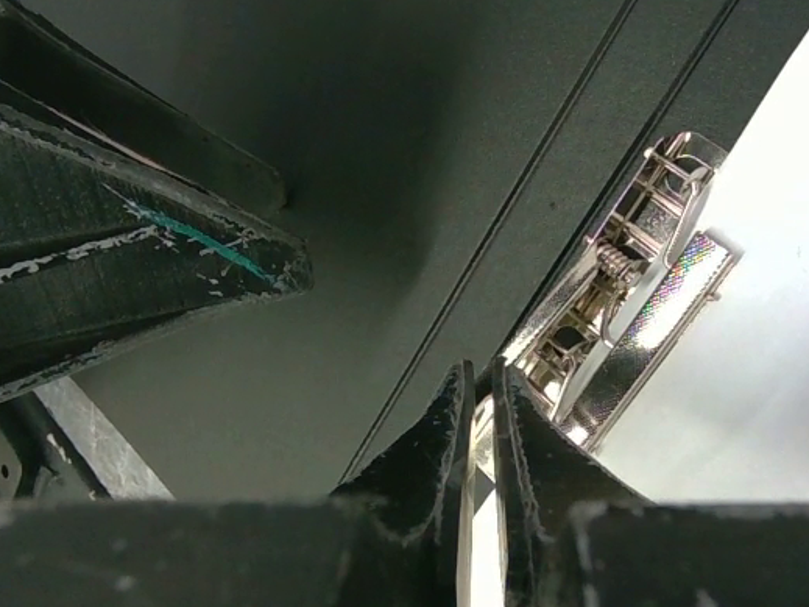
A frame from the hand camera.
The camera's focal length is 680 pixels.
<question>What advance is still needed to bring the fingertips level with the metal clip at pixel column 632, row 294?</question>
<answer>~0.7 inches</answer>
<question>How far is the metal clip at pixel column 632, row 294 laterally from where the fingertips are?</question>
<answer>1.3 inches to the right</answer>
